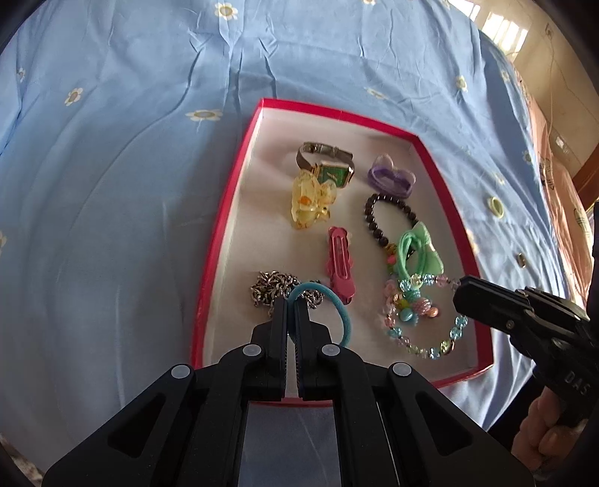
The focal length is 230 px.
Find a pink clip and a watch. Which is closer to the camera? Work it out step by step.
Pink clip: at (340, 262), depth ≈ 15.7 cm
Watch: at (331, 168), depth ≈ 19.1 cm
Comparison: 15.7 < 19.1
Answer: pink clip
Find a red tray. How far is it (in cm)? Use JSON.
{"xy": [447, 195], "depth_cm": 19.8}
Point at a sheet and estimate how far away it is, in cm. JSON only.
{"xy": [112, 187], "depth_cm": 14.6}
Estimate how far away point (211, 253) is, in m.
0.127
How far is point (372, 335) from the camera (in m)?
0.142
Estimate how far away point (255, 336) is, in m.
0.090
